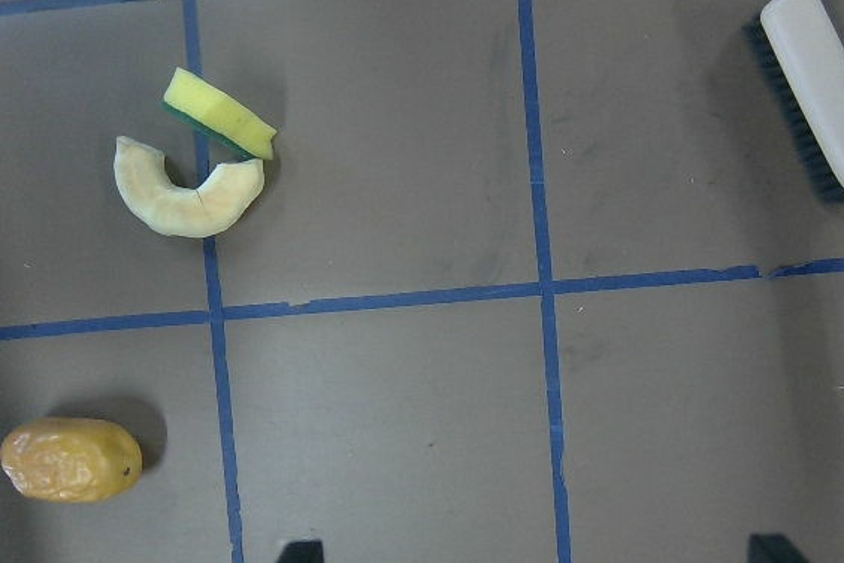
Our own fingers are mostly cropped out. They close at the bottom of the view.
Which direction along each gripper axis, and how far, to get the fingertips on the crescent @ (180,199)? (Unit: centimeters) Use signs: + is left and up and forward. (22.2, 9.7, 32.7)
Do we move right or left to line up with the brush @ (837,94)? right
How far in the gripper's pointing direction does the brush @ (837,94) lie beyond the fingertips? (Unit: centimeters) 29.9
